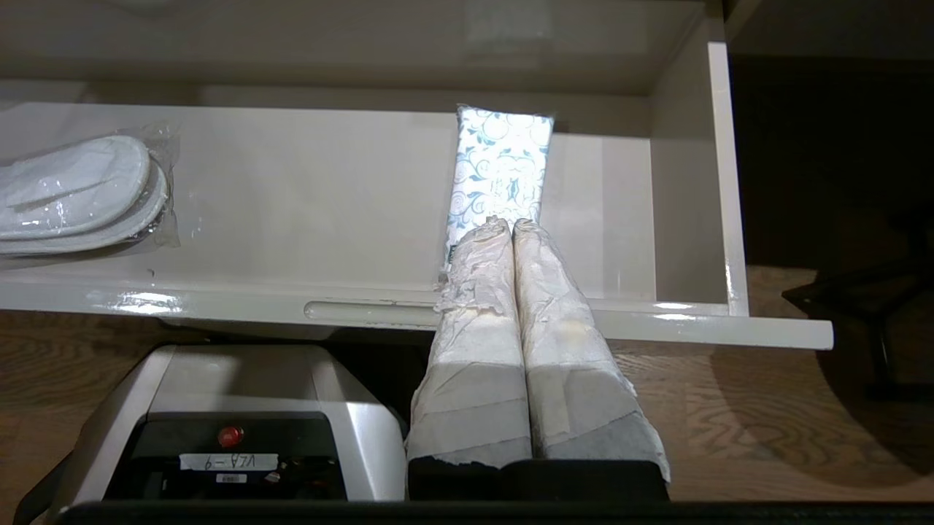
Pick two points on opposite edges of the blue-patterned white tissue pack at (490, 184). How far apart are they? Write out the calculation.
Physical size ≈ 9.6 cm
Edge pixels: (453, 181), (541, 190)
Size in the image = √((541 − 453)² + (190 − 181)²) = 88 px
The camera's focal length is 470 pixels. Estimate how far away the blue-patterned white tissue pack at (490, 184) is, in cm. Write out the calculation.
Distance from the camera = focal length × physical size ÷ size in the image = 470 × 9.6 ÷ 88 = 51.3 cm
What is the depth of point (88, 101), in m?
0.580
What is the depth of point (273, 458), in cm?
61.7
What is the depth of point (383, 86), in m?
0.567
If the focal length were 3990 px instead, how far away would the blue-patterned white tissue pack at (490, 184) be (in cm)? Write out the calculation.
Distance from the camera = focal length × physical size ÷ size in the image = 3990 × 9.6 ÷ 88 = 435.3 cm
